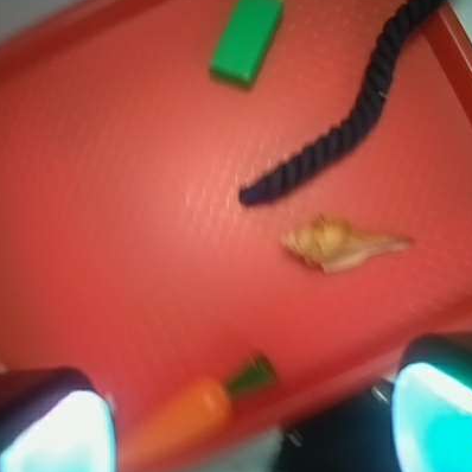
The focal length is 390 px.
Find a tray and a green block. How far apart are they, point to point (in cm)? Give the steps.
Tray: pixel (77, 231), depth ≈ 25.4 cm
Green block: pixel (256, 14), depth ≈ 24.6 cm
Offset in the image plane ≈ 18.2 cm
Depth offset = 25.4 − 24.6 = 0.8 cm
Distance = √(offset in the image plane² + depth offset²) = √(18.2² + 0.8²) = 18.2 cm
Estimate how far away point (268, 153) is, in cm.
25.4
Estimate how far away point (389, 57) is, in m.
0.239
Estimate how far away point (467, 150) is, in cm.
25.3
